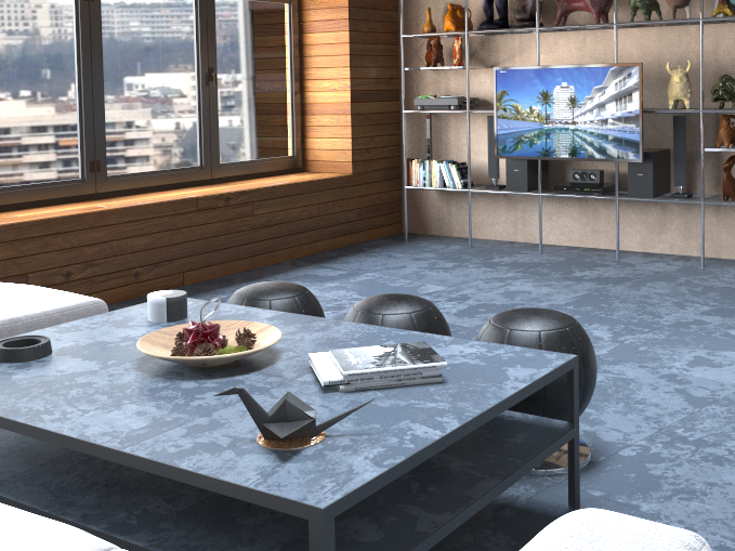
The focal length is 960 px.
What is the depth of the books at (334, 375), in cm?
250.7
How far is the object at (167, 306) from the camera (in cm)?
316.6
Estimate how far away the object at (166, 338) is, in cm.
267.7
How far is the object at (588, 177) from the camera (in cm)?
662.5
